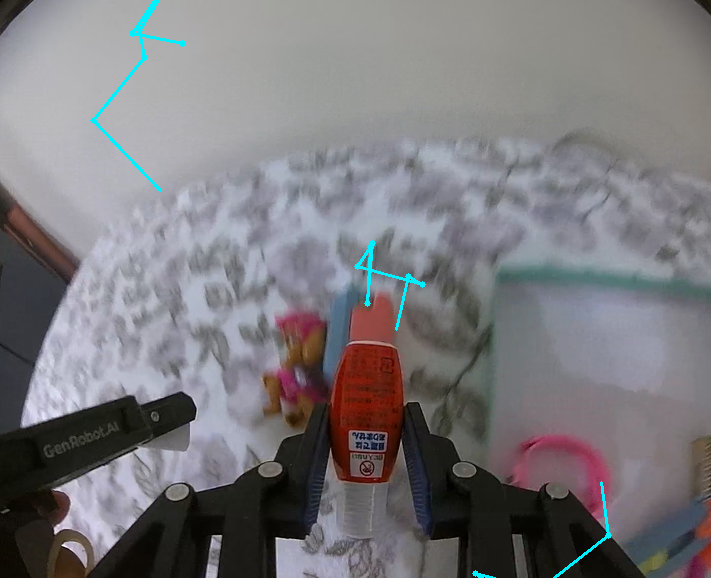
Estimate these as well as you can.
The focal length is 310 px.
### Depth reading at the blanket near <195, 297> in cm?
30.5 cm

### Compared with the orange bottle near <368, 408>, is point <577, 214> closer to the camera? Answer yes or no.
no

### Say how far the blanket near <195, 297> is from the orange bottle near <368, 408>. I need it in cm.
27.0 cm

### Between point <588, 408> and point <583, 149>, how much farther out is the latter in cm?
12.7 cm

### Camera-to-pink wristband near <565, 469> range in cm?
12.4 cm

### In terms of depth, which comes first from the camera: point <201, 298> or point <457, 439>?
point <457, 439>

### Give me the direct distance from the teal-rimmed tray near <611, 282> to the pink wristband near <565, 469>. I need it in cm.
12.5 cm

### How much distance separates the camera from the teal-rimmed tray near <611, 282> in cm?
15.8 cm

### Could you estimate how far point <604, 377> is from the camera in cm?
14.5 cm

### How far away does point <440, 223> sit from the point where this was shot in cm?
25.5 cm

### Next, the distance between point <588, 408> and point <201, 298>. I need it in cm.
34.9 cm

